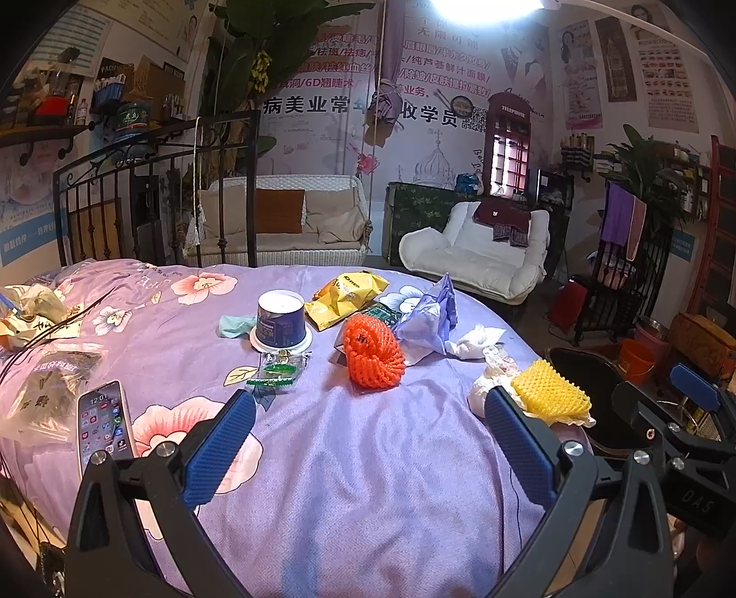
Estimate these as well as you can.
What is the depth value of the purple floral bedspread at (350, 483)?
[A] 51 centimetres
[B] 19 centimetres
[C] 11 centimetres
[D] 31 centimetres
[B] 19 centimetres
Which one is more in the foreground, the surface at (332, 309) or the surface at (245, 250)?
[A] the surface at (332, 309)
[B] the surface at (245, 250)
[A] the surface at (332, 309)
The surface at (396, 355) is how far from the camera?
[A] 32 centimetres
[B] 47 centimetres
[A] 32 centimetres
